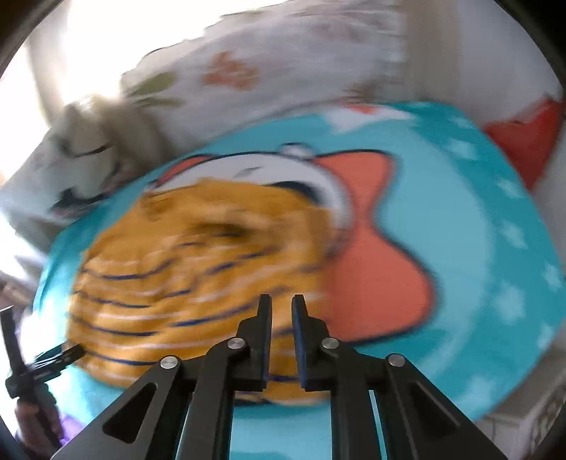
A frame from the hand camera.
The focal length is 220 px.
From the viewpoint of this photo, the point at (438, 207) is 21.2 cm away.
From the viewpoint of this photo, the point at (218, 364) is 6.2 cm away.
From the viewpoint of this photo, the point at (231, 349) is 6.9 cm away.
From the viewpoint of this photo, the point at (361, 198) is 24.4 cm away.
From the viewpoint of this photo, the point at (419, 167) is 24.5 cm away.
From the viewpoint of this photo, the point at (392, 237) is 21.2 cm away.
